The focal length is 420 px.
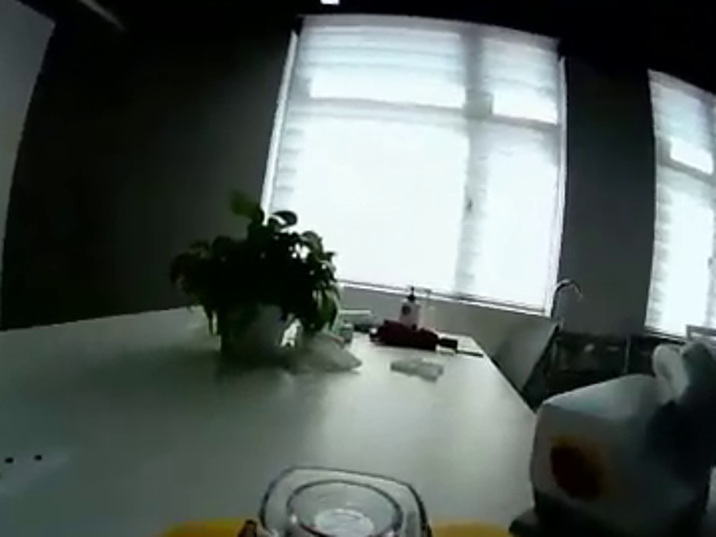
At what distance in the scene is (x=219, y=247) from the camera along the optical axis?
86.9cm

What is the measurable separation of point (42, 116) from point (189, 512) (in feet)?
10.697

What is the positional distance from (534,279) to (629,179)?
37.11 inches

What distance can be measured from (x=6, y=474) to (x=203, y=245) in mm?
727

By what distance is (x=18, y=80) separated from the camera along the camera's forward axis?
1877mm

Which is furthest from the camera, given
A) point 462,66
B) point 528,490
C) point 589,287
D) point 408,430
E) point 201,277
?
point 462,66

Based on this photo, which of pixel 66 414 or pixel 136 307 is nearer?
pixel 66 414

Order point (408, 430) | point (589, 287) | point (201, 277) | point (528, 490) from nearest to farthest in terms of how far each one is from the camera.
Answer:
1. point (528, 490)
2. point (408, 430)
3. point (201, 277)
4. point (589, 287)

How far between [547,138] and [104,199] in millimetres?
2987

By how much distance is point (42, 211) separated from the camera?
7.798 ft

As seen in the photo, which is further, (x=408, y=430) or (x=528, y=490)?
(x=408, y=430)

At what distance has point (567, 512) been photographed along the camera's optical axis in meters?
0.130

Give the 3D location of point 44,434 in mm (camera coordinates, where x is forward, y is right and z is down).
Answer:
(347, -356, 175)

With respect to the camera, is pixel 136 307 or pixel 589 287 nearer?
pixel 589 287

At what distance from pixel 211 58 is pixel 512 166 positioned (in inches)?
83.33

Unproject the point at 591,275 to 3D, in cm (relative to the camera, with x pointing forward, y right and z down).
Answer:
(218.6, 137.1, 0.1)

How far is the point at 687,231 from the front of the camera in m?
2.124

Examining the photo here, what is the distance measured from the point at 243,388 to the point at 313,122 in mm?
2206

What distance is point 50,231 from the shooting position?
95.58 inches

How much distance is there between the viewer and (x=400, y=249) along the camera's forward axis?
7.962ft

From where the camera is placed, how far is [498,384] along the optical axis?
0.929 meters

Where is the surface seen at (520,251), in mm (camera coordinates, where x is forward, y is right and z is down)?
(2318, 944, -118)

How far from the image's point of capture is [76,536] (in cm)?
21.1
